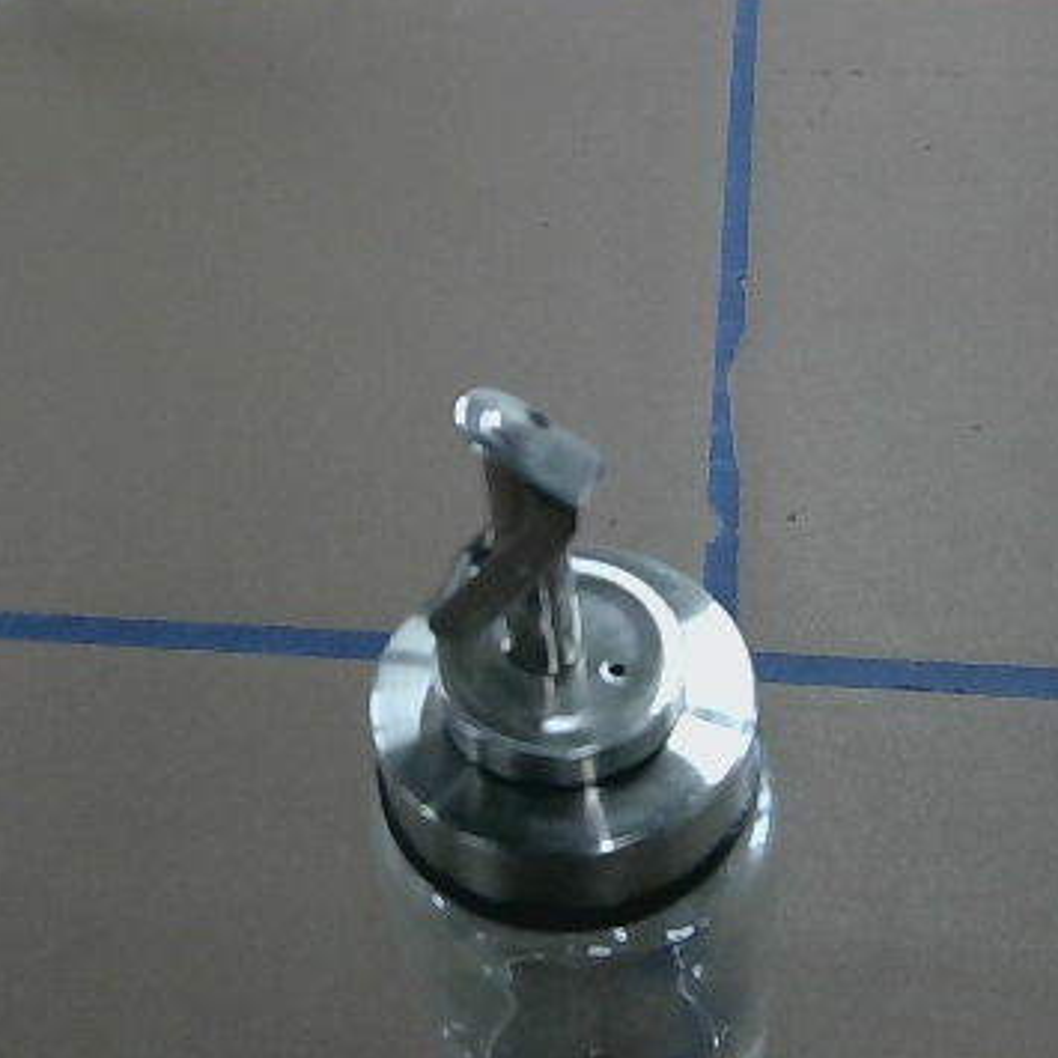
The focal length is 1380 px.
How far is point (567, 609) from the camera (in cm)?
16.7
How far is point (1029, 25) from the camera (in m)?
0.625
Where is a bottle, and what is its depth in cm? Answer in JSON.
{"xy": [570, 761], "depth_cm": 16.8}
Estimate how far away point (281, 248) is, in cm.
53.4
